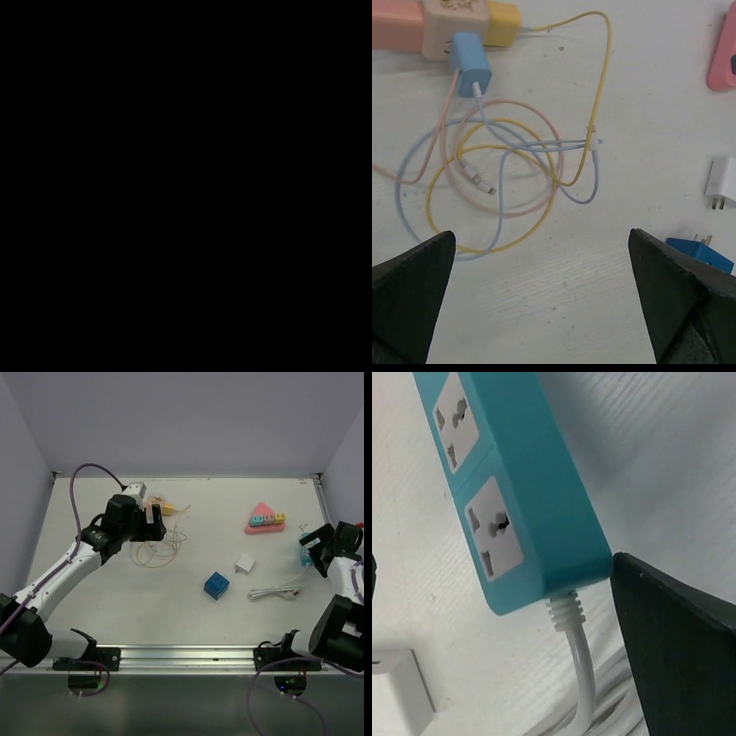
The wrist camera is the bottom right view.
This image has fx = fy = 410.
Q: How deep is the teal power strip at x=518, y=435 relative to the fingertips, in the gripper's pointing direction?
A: 33mm
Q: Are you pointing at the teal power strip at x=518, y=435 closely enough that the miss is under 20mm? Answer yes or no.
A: No
